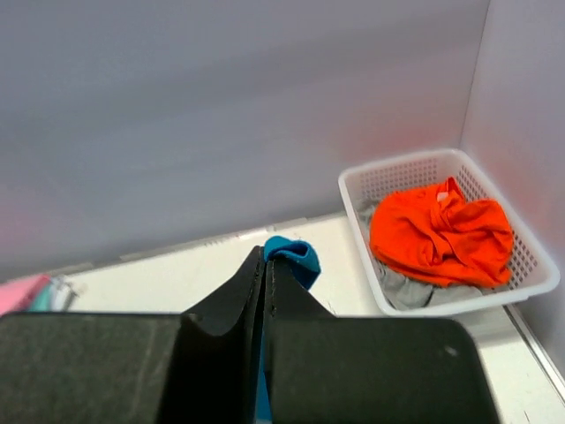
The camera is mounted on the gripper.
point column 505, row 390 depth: 0.494m
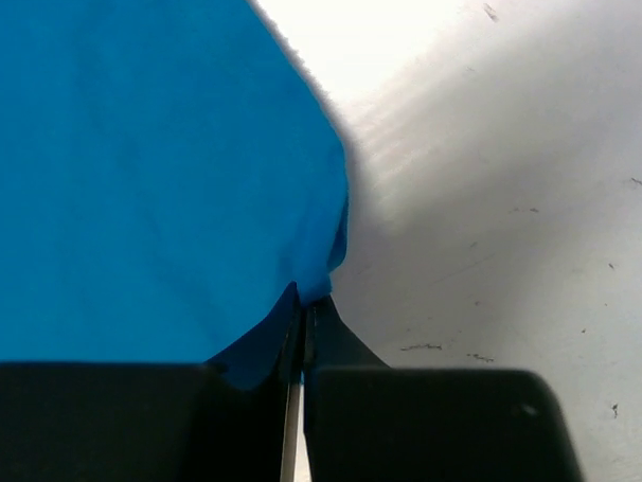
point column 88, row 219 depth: 0.166m
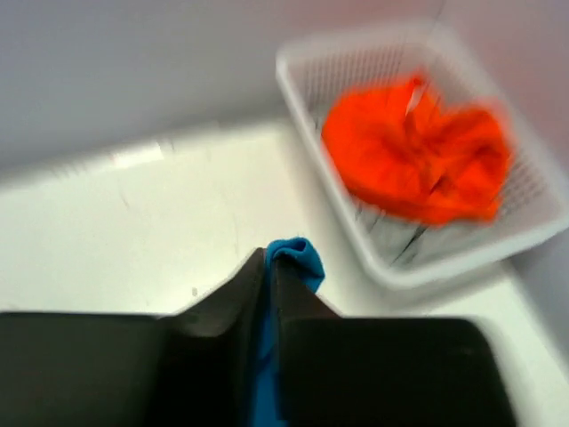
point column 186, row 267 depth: 0.422m
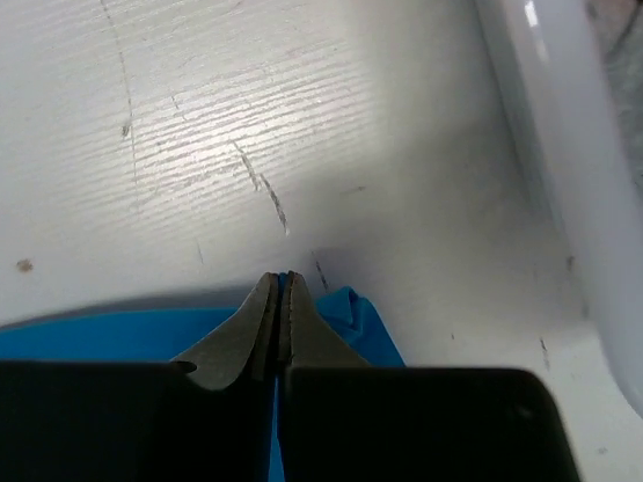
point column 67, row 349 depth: 0.191m
